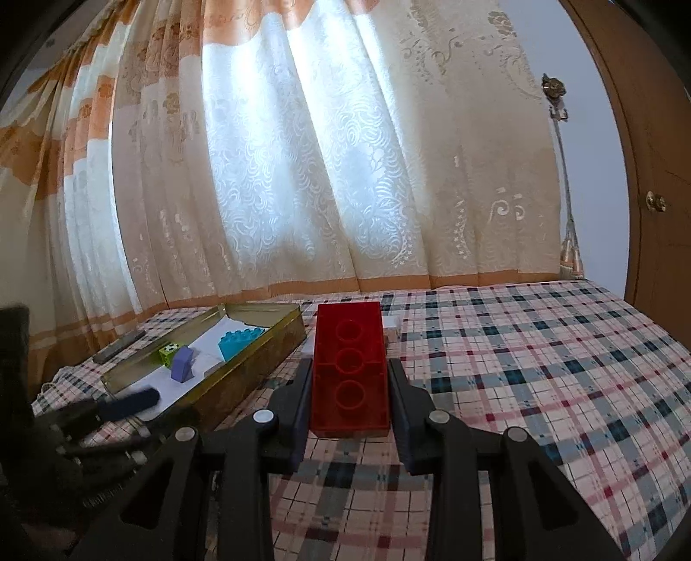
[INFO] point <204, 235> camera depth: 0.56 metres
[INFO] depth of the gold tin tray @ <259, 350>: 0.31 metres
[INFO] which nearer the red brick @ <349, 367> or point <533, 334>: the red brick @ <349, 367>
[INFO] point <508, 230> depth estimate: 0.44 metres
